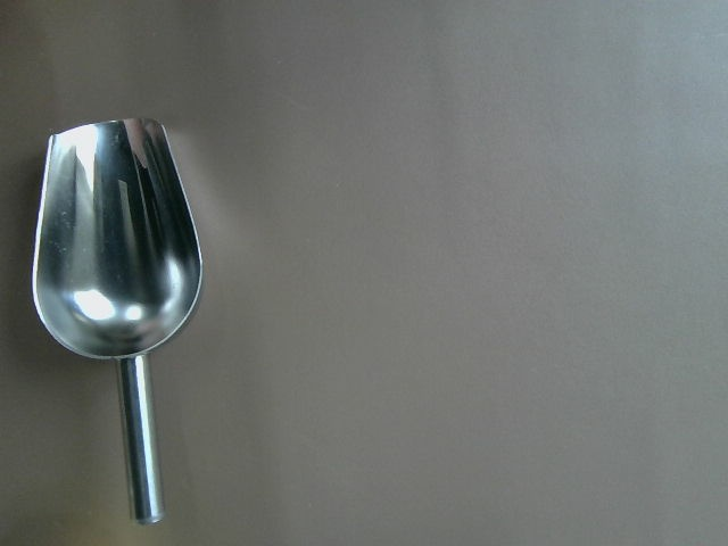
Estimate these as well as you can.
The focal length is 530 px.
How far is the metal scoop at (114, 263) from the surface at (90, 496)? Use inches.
Straight line: 6.4 inches.
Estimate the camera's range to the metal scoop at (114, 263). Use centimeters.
I'd say 31.8 centimeters.
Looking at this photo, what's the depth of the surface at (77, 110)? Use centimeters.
The surface at (77, 110) sits about 33.1 centimeters away.
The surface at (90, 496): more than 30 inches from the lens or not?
No.
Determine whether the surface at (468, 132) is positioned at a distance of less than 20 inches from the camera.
Yes.
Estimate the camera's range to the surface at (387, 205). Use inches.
Looks like 13.5 inches.
